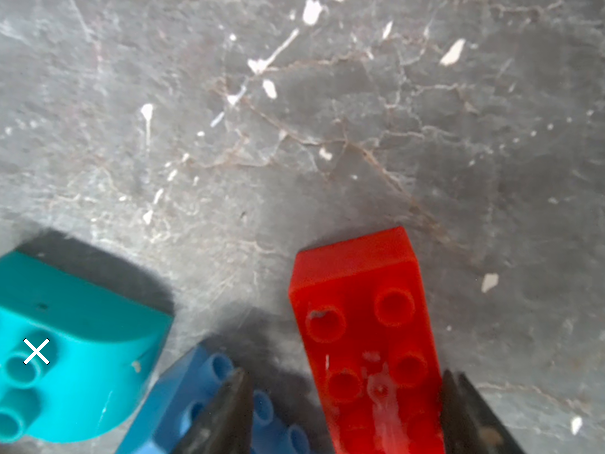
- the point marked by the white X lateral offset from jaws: Left by 7.5 centimetres.
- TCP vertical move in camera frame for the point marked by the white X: Up.
